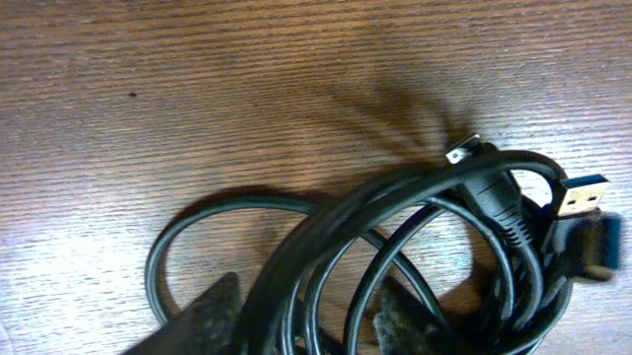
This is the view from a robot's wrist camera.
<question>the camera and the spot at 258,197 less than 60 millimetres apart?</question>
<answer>no</answer>
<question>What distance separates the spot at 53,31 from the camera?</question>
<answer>107 millimetres</answer>
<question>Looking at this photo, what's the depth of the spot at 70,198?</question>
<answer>128 millimetres</answer>
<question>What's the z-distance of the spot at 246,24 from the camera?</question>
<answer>109 millimetres</answer>
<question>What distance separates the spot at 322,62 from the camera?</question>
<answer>114 millimetres</answer>
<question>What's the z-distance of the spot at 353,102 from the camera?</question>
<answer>120 millimetres</answer>
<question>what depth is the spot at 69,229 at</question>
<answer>133 millimetres</answer>
